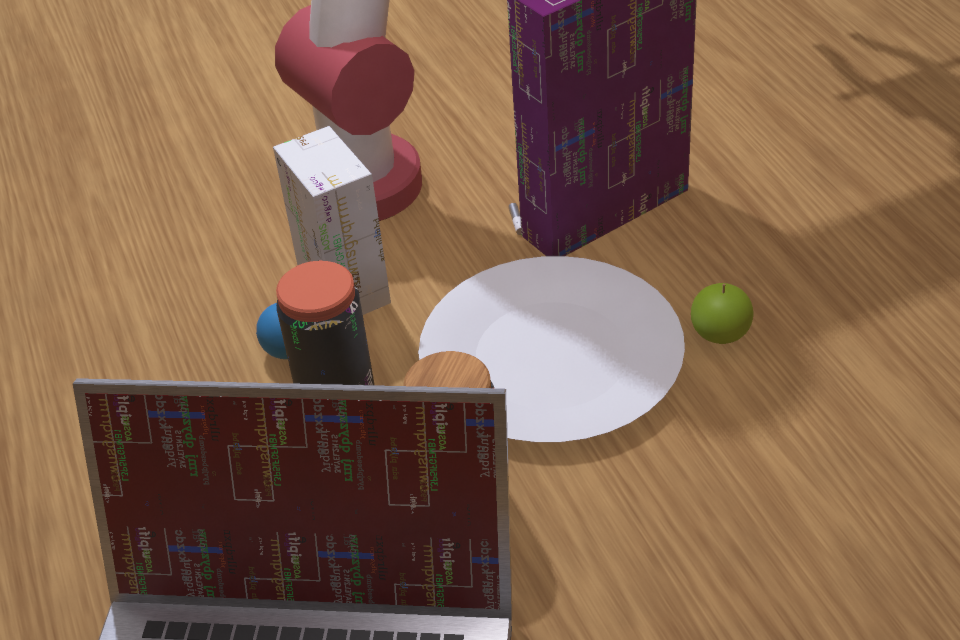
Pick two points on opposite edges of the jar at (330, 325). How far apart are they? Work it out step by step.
Real size ≈ 7.1 cm
Edge pixels: (282, 333), (362, 320)
Apparent size = sqrt((362 - 282)^2 + (333 - 320)^2) = 81 px
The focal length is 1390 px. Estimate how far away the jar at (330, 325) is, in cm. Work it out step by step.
Distance = focal length * real size / apparent size = 1390 * 7.1 / 81 = 121.8 cm
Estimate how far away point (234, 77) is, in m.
1.756
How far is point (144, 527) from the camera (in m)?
1.126
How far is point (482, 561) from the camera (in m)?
1.103
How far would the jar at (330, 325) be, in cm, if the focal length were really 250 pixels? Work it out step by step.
Distance = focal length * real size / apparent size = 250 * 7.1 / 81 = 21.9 cm
